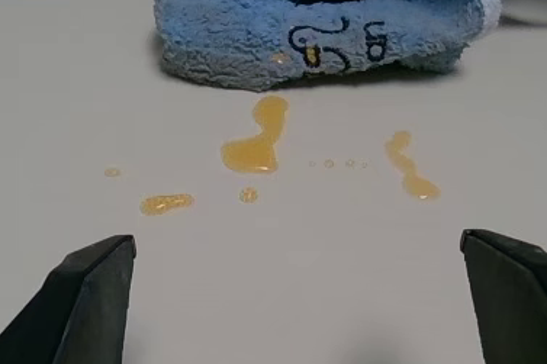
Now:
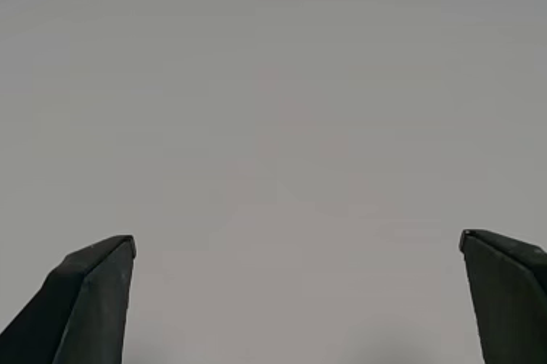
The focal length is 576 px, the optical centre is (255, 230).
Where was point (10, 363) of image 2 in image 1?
on the gripper
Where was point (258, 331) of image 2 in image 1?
hidden
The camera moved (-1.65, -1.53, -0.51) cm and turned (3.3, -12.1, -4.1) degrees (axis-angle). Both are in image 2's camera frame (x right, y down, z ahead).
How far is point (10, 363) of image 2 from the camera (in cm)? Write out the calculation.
Same point in image 1: it moves with the camera, so can't triangulate
Depth ≈ 8.2 cm
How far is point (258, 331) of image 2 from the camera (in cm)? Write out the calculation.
Same point in image 1: hidden, so can't triangulate
Depth ≈ 20.4 cm
